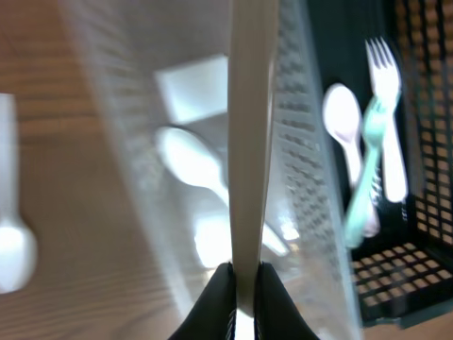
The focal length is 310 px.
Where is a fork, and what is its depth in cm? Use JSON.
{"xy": [384, 75], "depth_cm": 28.0}
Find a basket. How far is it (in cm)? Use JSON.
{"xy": [420, 263], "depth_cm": 28.9}
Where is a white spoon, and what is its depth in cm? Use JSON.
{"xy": [5, 242], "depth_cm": 25.7}
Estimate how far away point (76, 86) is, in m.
0.249
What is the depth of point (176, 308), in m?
0.313
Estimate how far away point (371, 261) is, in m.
0.310
